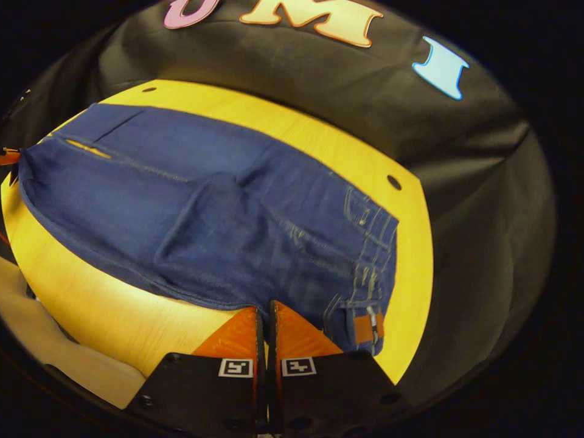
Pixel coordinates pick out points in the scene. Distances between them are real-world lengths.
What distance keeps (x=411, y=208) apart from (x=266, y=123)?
1.372 ft

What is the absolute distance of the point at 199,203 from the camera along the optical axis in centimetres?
22.3

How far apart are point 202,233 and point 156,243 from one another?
5.7 cm

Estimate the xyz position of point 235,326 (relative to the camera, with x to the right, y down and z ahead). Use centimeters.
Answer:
(-3.2, 7.6, 10.0)

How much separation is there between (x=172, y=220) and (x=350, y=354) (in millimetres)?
227

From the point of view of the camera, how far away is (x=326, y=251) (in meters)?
0.257

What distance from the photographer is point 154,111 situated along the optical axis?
0.305 meters

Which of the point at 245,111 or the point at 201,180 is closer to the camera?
the point at 201,180

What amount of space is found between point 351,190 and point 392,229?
115 millimetres

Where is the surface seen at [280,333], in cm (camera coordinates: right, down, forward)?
(-0.5, 7.7, 9.7)

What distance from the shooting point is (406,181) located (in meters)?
0.492

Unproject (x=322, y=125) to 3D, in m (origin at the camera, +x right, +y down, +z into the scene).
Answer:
(0.093, -0.298, 0.488)

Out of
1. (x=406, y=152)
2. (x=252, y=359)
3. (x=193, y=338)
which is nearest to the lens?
(x=252, y=359)

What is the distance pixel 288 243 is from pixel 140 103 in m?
0.571

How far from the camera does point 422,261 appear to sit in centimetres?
33.9

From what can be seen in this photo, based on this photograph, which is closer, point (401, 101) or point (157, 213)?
point (157, 213)

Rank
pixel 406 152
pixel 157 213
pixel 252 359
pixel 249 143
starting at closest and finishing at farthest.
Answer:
pixel 252 359 < pixel 157 213 < pixel 249 143 < pixel 406 152

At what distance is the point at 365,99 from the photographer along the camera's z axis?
37.4cm

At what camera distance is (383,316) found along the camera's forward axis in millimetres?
225

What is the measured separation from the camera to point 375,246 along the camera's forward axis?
294 mm

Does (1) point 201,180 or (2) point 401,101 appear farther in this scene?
(2) point 401,101

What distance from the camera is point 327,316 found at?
20.2cm

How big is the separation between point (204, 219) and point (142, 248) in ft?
0.279
